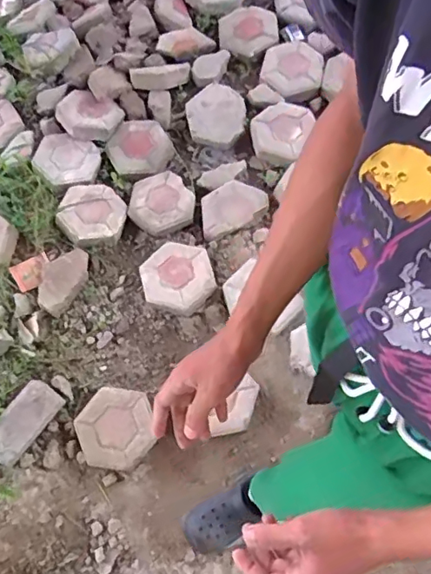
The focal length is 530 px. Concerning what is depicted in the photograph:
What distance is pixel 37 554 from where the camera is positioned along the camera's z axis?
1.26m

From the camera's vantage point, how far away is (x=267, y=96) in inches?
67.63

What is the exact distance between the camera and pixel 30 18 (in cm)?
181.9

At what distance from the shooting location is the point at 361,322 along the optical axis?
1.328 ft

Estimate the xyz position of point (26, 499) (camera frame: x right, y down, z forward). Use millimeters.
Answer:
(-469, 526, 1288)

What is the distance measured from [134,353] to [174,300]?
0.609ft

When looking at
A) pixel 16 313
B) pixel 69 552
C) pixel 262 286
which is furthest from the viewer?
pixel 16 313

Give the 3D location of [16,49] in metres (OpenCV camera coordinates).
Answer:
(-0.682, -0.818, 1.751)

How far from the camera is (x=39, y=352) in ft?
4.60

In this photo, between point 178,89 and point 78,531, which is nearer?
point 78,531

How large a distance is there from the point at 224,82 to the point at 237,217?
524mm

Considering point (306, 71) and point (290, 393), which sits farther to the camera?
point (306, 71)

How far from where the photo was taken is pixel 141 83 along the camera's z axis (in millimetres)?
1732

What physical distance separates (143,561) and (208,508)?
240 mm

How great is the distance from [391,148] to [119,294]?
49.76 inches

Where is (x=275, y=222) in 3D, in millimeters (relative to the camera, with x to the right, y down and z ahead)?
(56, -61, 500)

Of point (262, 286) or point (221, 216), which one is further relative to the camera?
point (221, 216)

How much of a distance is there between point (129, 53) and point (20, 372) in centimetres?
112.3

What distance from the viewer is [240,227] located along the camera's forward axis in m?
1.56

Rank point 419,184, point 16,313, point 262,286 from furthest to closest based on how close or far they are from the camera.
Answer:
point 16,313 > point 262,286 > point 419,184

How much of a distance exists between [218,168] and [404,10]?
1.40m

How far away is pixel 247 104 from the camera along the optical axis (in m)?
1.73

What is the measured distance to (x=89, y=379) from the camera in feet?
4.62
